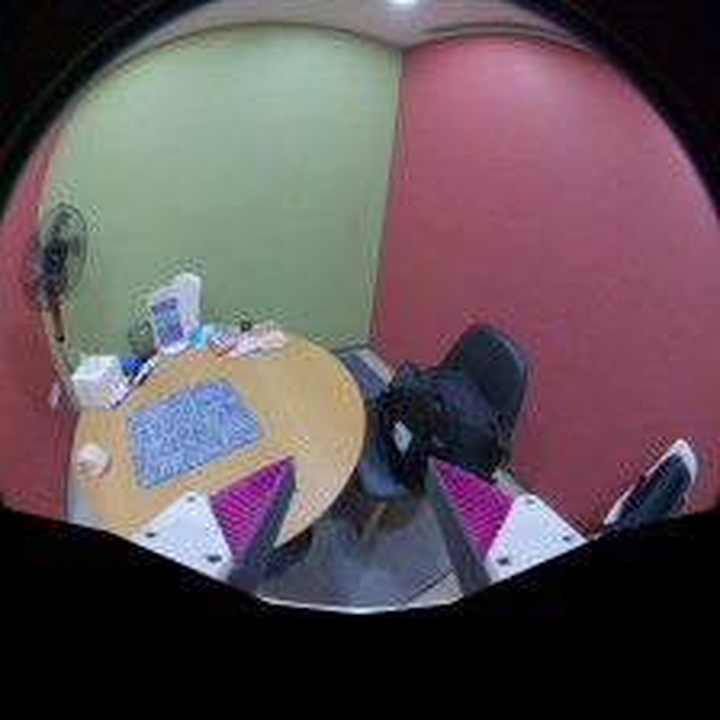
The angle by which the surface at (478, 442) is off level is 72°.
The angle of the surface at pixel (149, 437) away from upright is 89°.
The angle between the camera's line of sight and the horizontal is 33°.
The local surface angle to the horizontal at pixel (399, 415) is 78°.
